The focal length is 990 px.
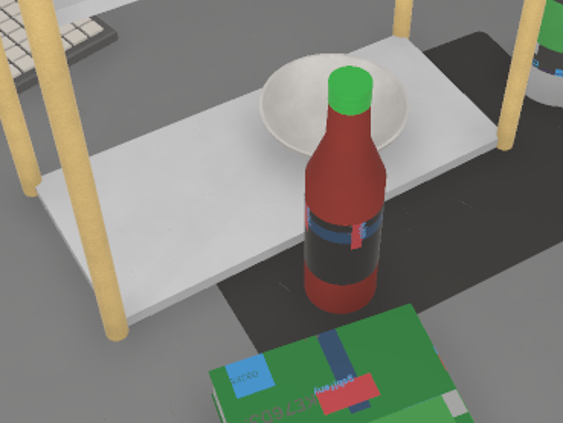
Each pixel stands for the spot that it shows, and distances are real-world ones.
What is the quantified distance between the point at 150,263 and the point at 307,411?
0.649 ft

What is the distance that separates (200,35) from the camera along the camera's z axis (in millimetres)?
1035

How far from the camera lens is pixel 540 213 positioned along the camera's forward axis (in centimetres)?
87.6

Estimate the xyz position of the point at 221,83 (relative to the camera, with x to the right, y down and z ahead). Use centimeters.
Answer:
(-5.9, -12.7, 98.9)

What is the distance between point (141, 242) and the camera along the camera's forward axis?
0.85 meters

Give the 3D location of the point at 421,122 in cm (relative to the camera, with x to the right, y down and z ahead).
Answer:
(13.3, -8.4, 93.4)

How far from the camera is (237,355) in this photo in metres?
0.79

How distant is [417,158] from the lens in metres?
0.91

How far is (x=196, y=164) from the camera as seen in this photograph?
904 mm

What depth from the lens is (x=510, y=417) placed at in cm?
75.0

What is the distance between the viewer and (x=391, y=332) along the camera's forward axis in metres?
0.76

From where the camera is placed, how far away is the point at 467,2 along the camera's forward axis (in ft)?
3.51

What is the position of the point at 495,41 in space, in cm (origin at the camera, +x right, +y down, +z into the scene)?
(22.6, -18.0, 102.5)
